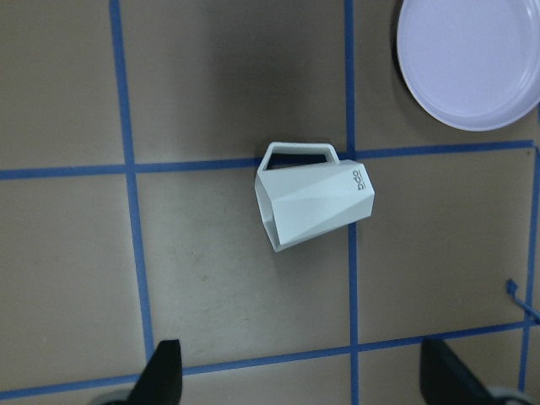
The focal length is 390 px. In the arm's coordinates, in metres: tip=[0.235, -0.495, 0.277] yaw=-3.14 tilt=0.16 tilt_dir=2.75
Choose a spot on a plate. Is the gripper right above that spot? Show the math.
Plate: at (469, 52)
Spot straight below the gripper: (247, 215)
Error right in the image ≈ 0.252 m
Error up in the image ≈ 0.178 m
Image right, in the arm's axes = (cos(yaw), sin(yaw)) = (cos(-3.14), sin(-3.14)) = (-1.000, -0.002)
Image up, in the arm's axes = (-sin(yaw), cos(yaw)) = (0.002, -1.000)
Move = error right * image right + error up * image up = 0.252 * (-1.000, -0.002) + 0.178 * (0.002, -1.000) = (-0.252, -0.179) m
Goal = tip + move = (0.235, -0.495) + (-0.252, -0.179) = (-0.017, -0.674) m
Length of the move = sqrt((-0.252)^2 + (-0.179)^2) = 0.309 m
Lined up (within 0.02 m)? 0.309 >= 0.02, so no
